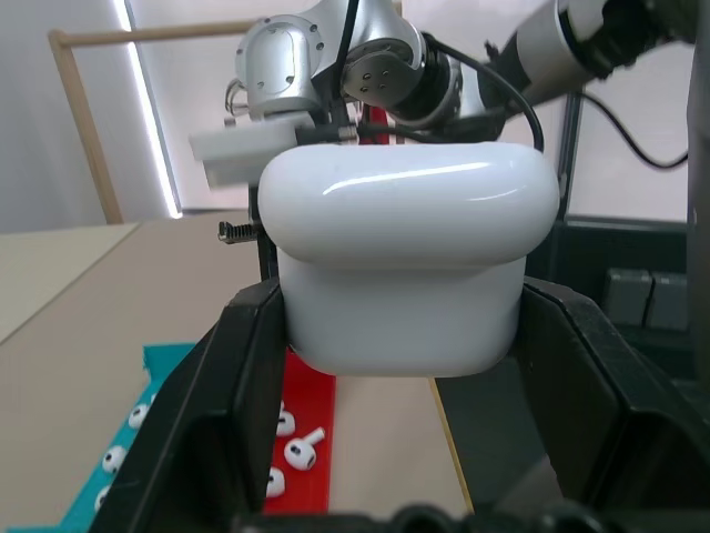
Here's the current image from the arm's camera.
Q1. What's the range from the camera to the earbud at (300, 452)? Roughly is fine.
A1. Looks like 25 cm.

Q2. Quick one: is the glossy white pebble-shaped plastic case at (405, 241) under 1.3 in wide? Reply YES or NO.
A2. NO

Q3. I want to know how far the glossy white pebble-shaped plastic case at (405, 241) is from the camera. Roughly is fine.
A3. 7 cm.

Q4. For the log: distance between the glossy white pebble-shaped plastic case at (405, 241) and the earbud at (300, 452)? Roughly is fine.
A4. About 21 cm, straight-line.

